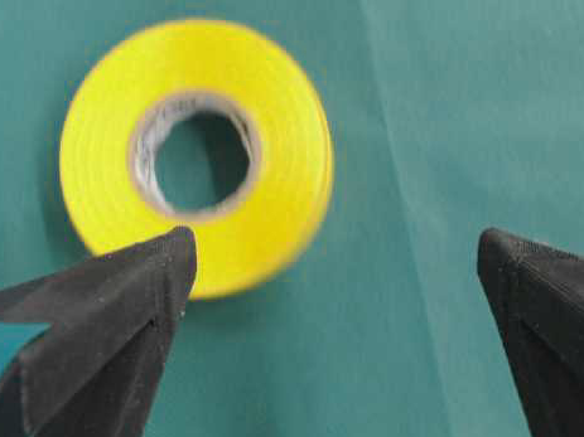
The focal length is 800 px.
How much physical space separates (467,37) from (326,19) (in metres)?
0.041

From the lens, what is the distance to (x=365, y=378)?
22.2 cm

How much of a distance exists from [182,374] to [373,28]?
114 millimetres

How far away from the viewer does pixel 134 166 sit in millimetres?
215

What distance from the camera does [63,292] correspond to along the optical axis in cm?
11.9

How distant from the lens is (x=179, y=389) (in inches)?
8.90

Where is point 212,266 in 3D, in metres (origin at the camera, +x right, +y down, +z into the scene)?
(-0.021, 0.013, 0.211)

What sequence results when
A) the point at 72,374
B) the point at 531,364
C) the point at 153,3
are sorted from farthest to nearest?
the point at 153,3, the point at 531,364, the point at 72,374

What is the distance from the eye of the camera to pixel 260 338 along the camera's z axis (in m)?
0.226

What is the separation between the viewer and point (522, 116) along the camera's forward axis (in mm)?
226

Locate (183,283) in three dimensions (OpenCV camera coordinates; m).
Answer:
(-0.022, 0.013, 0.161)

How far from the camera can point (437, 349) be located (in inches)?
8.72

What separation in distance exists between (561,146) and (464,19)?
4.6 centimetres

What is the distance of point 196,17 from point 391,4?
5.8 cm

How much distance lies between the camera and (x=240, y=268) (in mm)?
210

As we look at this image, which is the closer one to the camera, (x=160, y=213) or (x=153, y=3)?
(x=160, y=213)

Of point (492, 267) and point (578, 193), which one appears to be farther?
point (578, 193)

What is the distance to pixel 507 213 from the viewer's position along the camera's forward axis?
0.224 meters

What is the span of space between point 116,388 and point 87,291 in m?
0.024

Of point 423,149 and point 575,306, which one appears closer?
point 575,306

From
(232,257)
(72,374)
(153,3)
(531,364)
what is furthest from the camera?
(153,3)

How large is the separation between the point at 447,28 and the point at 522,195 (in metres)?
0.053

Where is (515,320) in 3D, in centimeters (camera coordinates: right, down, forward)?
(4.0, 1.8, 14.4)
